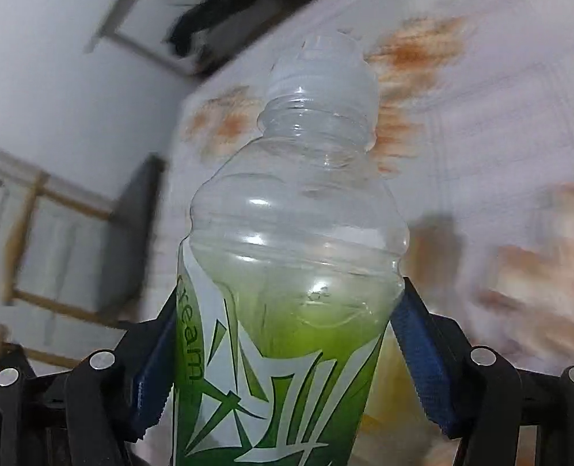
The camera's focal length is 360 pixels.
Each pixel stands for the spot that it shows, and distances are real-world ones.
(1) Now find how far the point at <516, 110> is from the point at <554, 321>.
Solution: 137 mm
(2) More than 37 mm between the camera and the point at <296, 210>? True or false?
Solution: True
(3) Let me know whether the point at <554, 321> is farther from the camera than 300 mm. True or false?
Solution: False
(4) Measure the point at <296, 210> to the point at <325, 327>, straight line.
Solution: 29 mm
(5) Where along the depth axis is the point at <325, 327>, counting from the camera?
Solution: 83 mm
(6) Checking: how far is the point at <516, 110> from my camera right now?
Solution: 191 mm
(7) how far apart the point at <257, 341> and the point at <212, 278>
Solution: 19 mm
